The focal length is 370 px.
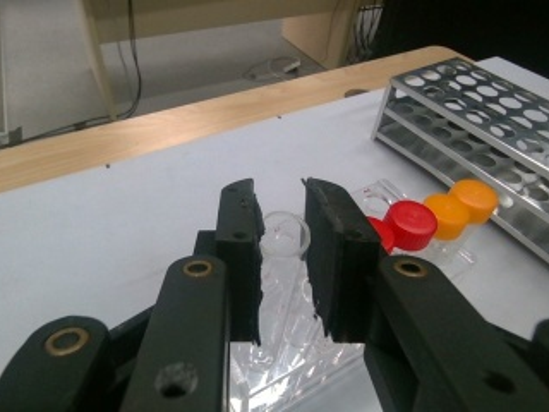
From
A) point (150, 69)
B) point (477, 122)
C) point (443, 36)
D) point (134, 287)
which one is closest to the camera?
point (134, 287)

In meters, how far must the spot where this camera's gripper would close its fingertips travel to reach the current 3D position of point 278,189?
0.242

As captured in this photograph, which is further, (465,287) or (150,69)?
(150,69)

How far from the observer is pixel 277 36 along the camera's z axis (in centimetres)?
235.9

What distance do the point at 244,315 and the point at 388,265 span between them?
0.033m

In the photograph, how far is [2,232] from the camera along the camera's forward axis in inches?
11.28

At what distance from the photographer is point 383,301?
0.073 m

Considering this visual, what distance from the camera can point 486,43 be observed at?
3.933 ft

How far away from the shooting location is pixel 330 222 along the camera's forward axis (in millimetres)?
88

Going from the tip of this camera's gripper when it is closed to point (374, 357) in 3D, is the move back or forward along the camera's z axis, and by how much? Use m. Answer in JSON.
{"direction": "back", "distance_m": 0.034}

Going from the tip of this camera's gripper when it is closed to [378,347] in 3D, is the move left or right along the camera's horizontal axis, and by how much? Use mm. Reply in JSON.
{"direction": "right", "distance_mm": 22}

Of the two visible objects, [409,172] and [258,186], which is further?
[409,172]

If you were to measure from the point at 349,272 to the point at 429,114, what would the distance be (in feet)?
1.079

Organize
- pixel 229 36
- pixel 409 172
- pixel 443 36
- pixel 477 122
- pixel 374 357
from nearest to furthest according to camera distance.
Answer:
pixel 374 357, pixel 477 122, pixel 409 172, pixel 443 36, pixel 229 36

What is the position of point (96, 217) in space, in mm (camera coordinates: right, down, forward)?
(-153, 10, 308)

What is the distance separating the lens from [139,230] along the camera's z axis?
30.3 centimetres

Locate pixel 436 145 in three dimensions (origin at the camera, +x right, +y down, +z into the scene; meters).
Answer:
(0.148, -0.056, 0.356)

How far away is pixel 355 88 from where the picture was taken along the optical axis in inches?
21.36

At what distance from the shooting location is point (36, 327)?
0.780 feet

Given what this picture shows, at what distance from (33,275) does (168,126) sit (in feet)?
0.789

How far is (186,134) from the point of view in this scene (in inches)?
17.10

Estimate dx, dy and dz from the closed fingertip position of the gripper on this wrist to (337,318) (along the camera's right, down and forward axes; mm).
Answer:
(14, 23, -26)

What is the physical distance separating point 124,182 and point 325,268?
297 millimetres

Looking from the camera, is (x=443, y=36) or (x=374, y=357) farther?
(x=443, y=36)

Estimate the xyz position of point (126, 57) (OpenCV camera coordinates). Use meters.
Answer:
(-0.822, -0.823, 1.994)

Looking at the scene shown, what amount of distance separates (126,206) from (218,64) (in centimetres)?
189.0

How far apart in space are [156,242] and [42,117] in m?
1.659
